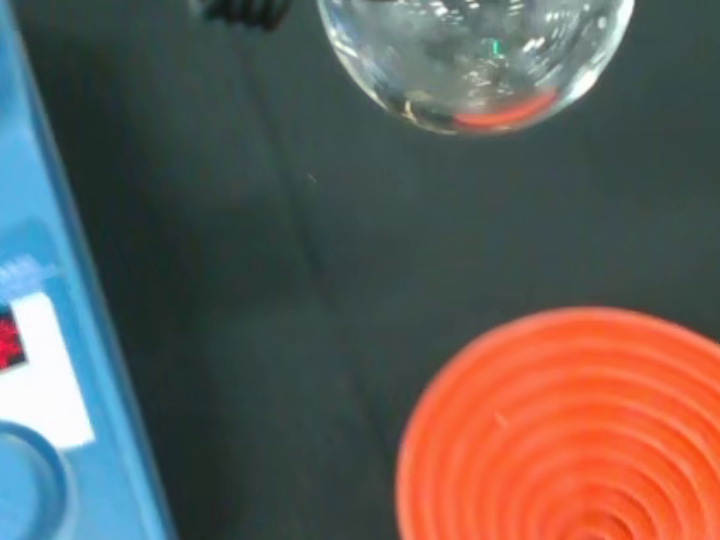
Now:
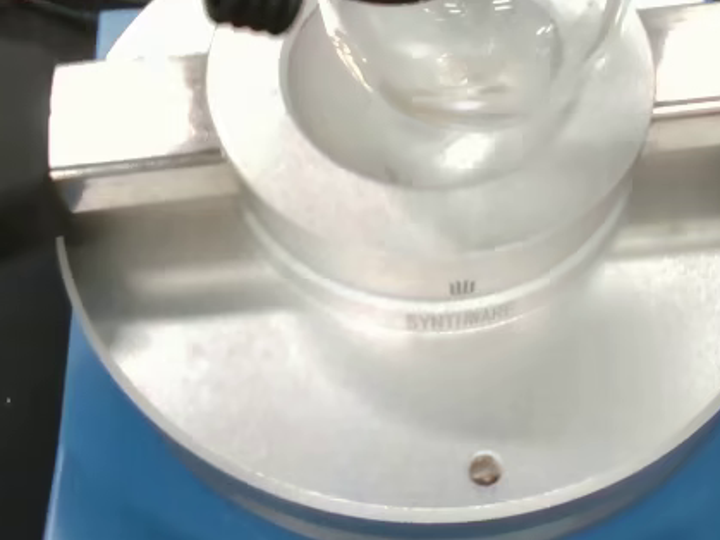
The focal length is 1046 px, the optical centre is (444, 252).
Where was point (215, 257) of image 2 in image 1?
out of view
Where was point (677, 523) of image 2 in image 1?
out of view
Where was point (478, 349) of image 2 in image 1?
out of view
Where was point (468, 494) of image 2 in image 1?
out of view
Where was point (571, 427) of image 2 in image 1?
out of view
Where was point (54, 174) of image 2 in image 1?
out of view
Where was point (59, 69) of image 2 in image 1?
out of view
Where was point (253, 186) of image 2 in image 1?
out of view
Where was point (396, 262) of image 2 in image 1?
out of view
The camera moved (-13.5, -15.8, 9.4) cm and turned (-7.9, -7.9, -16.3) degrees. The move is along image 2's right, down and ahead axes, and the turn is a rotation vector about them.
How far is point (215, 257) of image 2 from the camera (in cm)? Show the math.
In image 1: out of view, so can't triangulate
Depth ≈ 19.8 cm
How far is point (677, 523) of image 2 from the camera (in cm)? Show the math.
In image 1: out of view, so can't triangulate
Depth ≈ 20.8 cm
